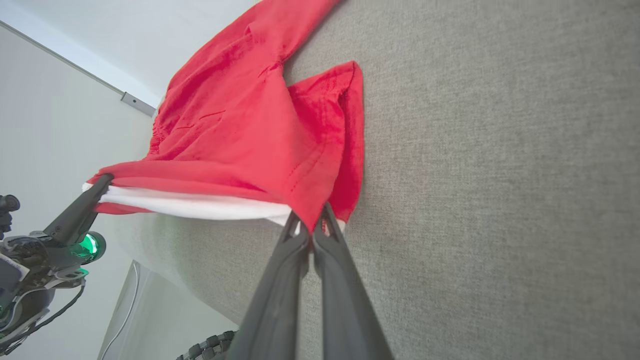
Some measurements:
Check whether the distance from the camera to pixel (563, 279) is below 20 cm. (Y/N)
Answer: Y
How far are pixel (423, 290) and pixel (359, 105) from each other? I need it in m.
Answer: 0.136
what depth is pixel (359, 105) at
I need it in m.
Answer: 0.188
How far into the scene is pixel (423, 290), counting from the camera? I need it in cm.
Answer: 12.6
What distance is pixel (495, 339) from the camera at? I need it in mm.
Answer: 103
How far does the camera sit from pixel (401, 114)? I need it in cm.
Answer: 17.0
